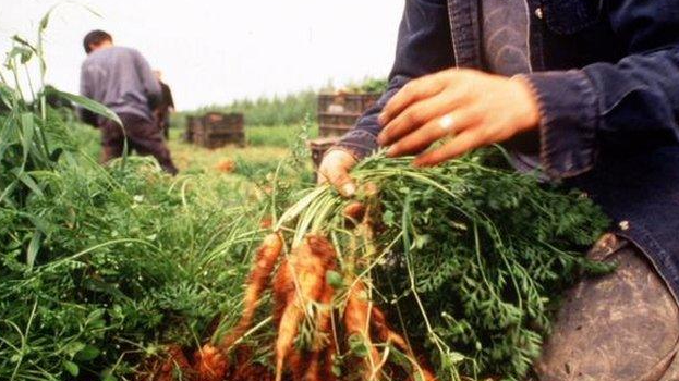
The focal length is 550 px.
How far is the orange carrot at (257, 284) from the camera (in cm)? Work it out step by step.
Edges: (274, 232), (231, 346)
True size ≈ 28.1 cm
Apparent size = √((274 − 231)² + (346 − 232)²) = 122 px
Distance = focal length × true size / apparent size = 550 × 28.1 / 122 = 126.7 cm
